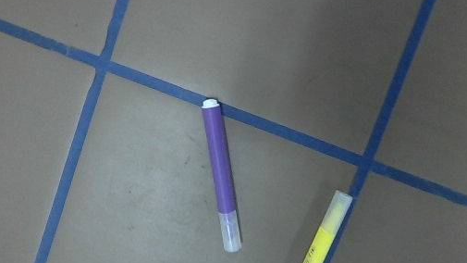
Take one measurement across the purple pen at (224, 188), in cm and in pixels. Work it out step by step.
Actual span ≈ 13.6 cm
Endpoints: (210, 99), (234, 250)
Apparent span = √((234 − 210)² + (250 − 99)²) = 153 px
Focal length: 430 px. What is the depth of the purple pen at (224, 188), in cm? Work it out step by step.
Depth = focal length × actual span ÷ apparent span = 430 × 13.6 ÷ 153 = 38.2 cm
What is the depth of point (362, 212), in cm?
38.3
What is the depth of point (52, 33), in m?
0.365
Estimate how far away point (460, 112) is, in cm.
36.9
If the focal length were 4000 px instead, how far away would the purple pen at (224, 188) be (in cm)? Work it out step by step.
Depth = focal length × actual span ÷ apparent span = 4000 × 13.6 ÷ 153 = 355.6 cm
